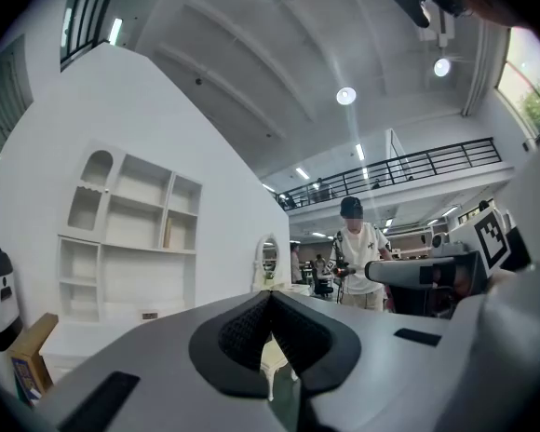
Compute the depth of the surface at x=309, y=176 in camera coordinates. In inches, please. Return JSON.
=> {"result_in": 208.1}
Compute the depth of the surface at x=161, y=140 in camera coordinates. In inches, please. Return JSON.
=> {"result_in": 45.6}
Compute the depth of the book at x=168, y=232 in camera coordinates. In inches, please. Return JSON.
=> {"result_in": 36.2}
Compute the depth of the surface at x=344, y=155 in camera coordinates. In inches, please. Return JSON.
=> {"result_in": 174.4}
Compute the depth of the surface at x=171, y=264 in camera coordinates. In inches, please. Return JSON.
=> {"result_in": 43.1}
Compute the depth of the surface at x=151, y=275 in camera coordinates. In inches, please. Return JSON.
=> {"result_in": 36.5}
